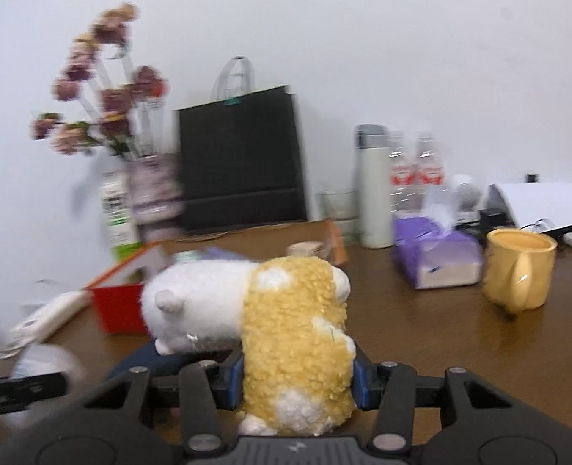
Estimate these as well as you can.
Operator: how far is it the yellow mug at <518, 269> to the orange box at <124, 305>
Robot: ~17.6 inches.
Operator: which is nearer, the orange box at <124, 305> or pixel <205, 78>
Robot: The orange box at <124, 305>.
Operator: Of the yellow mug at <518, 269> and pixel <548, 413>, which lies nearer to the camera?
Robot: Pixel <548, 413>.
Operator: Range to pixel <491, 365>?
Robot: ~8.4 inches.
